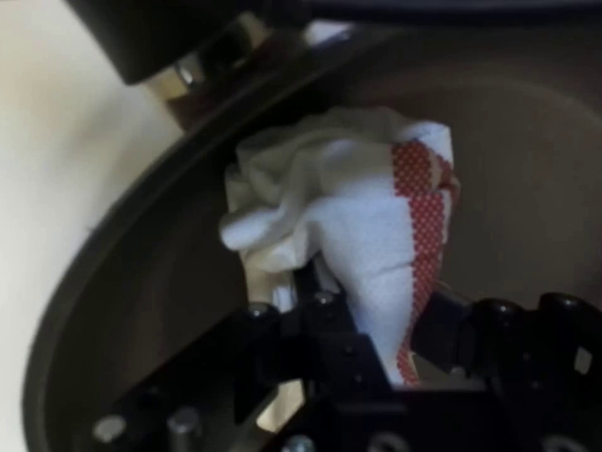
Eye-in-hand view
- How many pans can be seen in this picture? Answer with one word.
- One
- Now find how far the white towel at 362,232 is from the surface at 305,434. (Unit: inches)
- Straight line: 2.4 inches.
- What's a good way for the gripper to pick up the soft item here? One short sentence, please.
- Pinch a raised fold of the cloth firmly and lift it straight up.
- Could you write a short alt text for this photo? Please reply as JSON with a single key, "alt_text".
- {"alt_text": "A robot gripper reaching for a crumpled white cloth with a red stripe inside a dark pan"}
